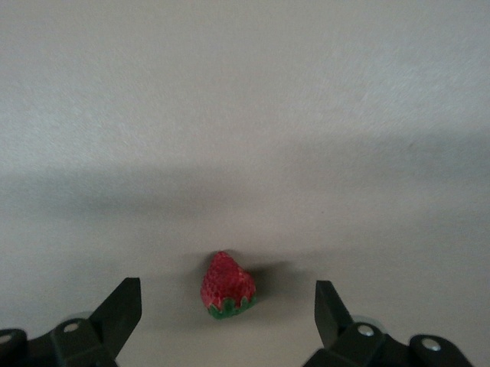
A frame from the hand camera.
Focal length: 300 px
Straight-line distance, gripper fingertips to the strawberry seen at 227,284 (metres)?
0.011 metres

